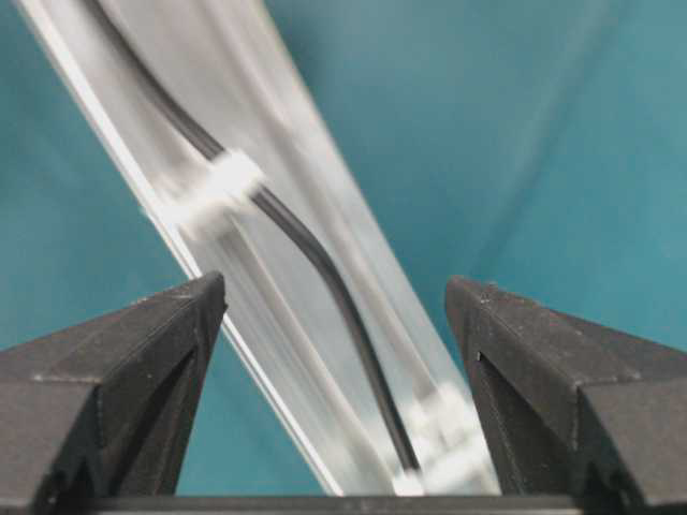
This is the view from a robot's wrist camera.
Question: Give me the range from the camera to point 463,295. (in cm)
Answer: About 14.2 cm

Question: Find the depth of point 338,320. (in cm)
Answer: About 23.7 cm

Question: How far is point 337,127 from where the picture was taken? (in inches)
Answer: About 10.2 in

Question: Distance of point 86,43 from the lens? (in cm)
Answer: About 20.7 cm

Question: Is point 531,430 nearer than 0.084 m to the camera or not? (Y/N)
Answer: N

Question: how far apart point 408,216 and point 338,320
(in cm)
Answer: About 5.8 cm

